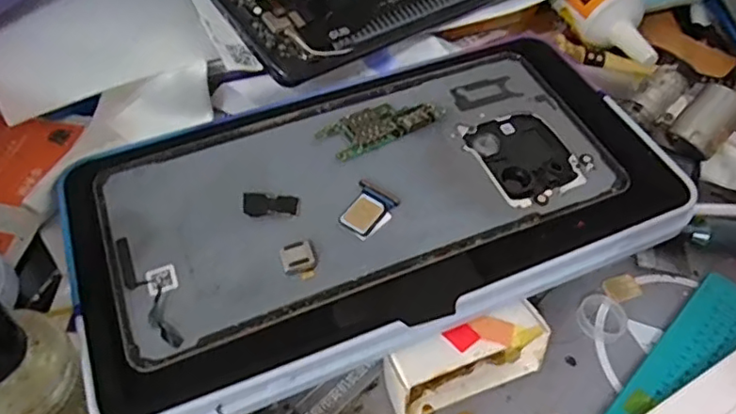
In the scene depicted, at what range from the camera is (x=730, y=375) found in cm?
17.3

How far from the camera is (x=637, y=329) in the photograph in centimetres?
19.6

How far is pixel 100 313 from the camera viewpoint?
0.519 ft

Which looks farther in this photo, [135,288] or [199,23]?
[199,23]

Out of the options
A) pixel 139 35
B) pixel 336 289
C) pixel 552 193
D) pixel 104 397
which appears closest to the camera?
pixel 104 397

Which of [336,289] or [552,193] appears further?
[552,193]

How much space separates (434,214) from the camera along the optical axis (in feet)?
0.593

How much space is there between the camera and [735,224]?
0.215 m

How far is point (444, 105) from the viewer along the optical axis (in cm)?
20.9

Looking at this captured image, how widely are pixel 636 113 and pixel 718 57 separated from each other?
7.6cm

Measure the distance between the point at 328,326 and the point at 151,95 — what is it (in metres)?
0.114

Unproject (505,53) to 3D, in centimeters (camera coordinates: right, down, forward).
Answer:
(5.4, -6.0, 22.6)

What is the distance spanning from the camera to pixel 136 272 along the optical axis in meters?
0.169

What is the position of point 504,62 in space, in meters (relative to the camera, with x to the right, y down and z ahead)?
(0.053, -0.056, 0.224)

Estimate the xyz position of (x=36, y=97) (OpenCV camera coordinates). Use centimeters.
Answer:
(-11.1, -3.7, 19.2)

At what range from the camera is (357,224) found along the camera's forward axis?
6.89 inches

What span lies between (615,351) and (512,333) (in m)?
0.047

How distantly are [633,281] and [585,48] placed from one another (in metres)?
0.110

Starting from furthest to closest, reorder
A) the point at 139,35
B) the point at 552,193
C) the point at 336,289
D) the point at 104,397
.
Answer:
1. the point at 139,35
2. the point at 552,193
3. the point at 336,289
4. the point at 104,397

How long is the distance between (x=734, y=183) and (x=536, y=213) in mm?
105

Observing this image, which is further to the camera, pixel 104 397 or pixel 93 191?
pixel 93 191

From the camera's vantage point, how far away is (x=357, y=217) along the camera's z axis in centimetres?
17.7

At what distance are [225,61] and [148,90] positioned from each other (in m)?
0.030
